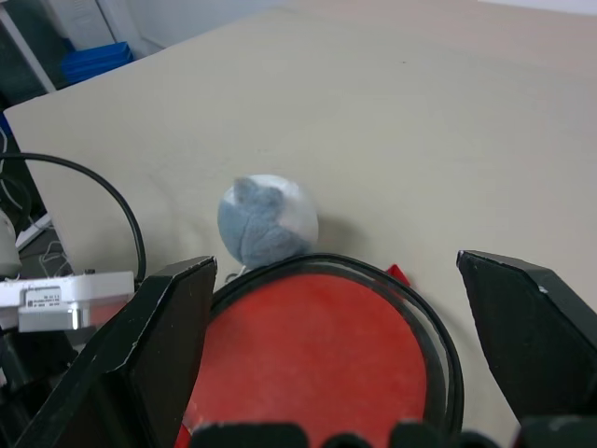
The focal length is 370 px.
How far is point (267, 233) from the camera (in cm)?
26.2
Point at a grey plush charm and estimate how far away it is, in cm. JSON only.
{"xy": [268, 224], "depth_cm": 25.9}
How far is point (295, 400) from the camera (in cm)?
21.9
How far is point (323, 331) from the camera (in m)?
0.244
